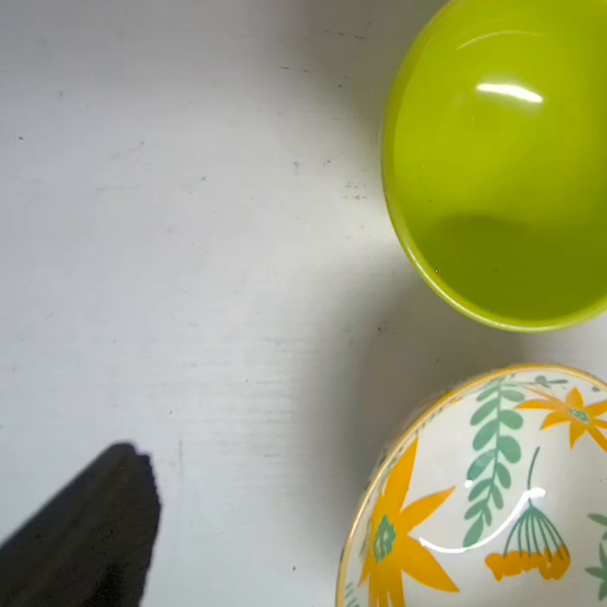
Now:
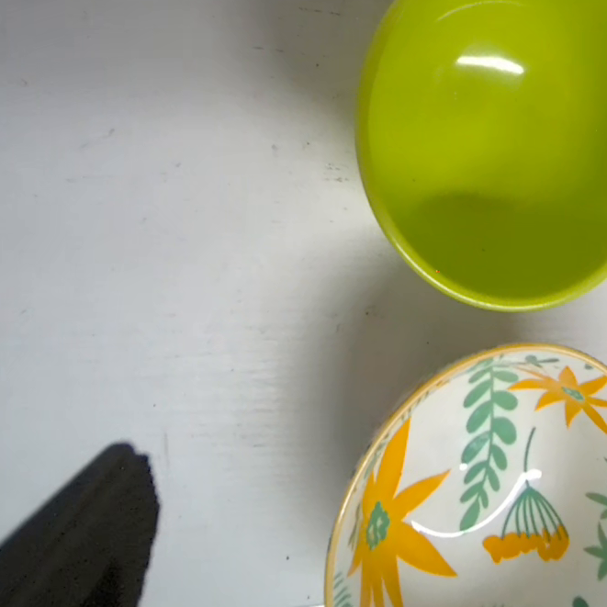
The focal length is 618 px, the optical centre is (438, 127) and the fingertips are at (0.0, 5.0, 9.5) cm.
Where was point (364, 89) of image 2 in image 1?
[390, 112]
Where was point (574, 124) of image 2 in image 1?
[587, 153]
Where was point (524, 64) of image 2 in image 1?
[542, 93]
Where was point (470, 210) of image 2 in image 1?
[485, 232]
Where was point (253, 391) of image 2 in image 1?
[268, 402]
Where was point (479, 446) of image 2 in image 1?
[485, 464]
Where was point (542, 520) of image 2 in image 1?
[544, 539]
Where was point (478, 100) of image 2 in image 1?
[496, 126]
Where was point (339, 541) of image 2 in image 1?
[351, 552]
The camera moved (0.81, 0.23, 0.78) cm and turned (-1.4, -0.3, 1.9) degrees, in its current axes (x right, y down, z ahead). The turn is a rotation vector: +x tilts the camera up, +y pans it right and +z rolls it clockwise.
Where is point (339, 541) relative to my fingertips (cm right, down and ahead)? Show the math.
Same point in image 1: (351, 552)
Lens distortion: small
Without the rotation = (351, 552) rotated by (1.4, 0.3, -1.9) degrees = (369, 532)
Disparity in x = 369 − 339 = 30 px
Pixels from centre = 369 − 438 = -69 px
Depth = (focal length × move right − pixels from centre × move ahead) ÷ disparity = (618 × 0.81 − (-69) × 0.78) ÷ 30 = (500.58 − (-53.82)) ÷ 30 = 554.4 ÷ 30 = 18.5 cm
Right of the camera ≈ -3.0 cm
Down from the camera ≈ 11.6 cm
Offset = (right, down, depth) − fingertips = (-3.0, 11.6, 18.5) − (0.0, 5.0, 9.5) = (-3.0, 6.6, 9.0) cm
Between the fingers? no
